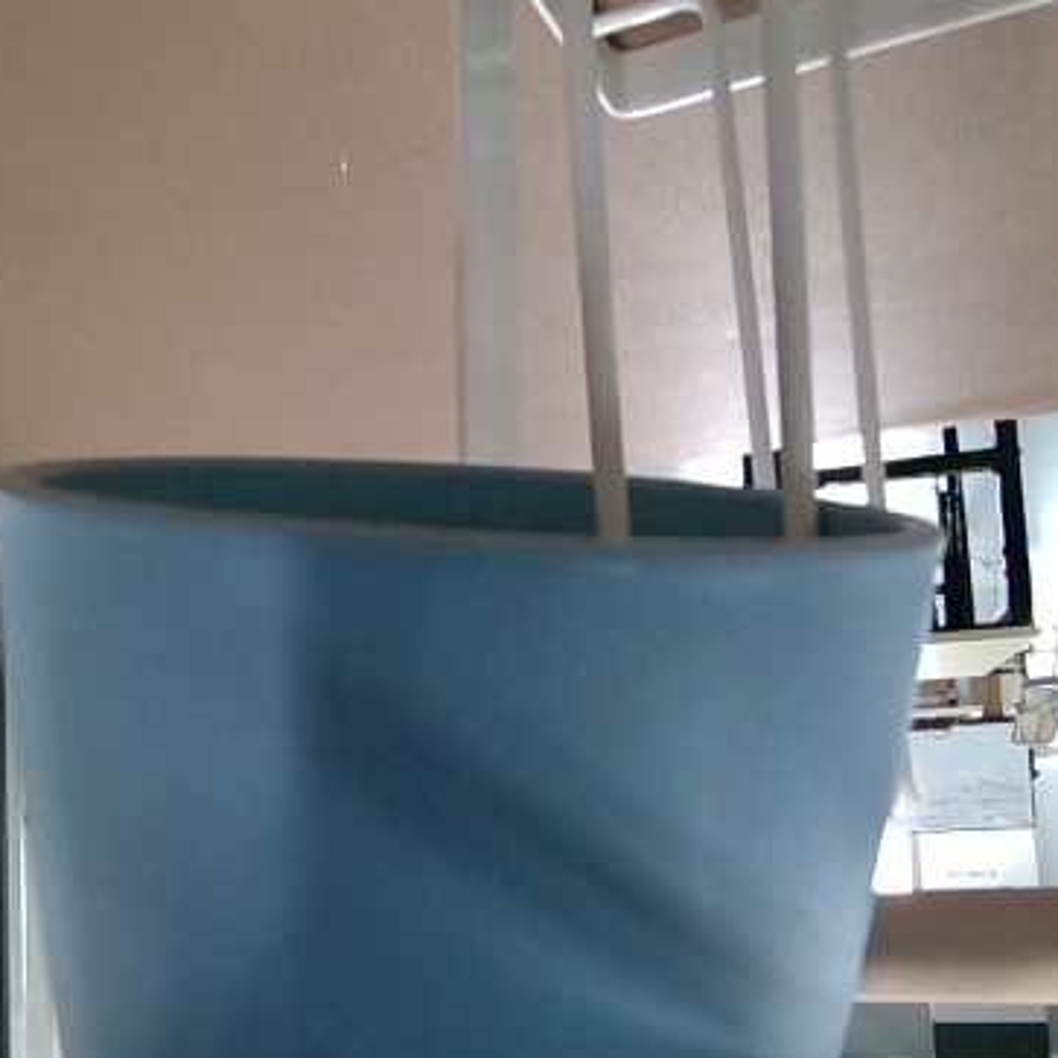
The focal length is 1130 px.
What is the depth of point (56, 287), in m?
0.314
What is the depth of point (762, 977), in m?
0.084
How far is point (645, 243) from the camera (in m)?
0.306
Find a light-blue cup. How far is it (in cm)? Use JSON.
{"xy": [459, 814], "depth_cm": 7.2}
